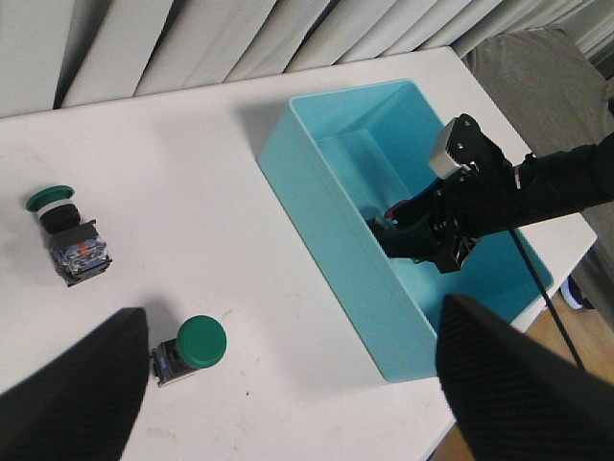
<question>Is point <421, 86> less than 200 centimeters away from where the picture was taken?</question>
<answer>yes</answer>
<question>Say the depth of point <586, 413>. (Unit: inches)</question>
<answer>Approximately 2.7 inches.</answer>
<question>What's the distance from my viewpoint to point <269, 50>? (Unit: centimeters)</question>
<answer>The depth is 56.8 centimeters.</answer>
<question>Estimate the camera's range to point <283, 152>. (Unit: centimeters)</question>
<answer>The depth is 51.7 centimeters.</answer>
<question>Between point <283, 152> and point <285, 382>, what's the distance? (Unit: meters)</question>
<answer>The distance is about 0.238 meters.</answer>
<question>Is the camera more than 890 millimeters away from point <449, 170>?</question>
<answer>no</answer>
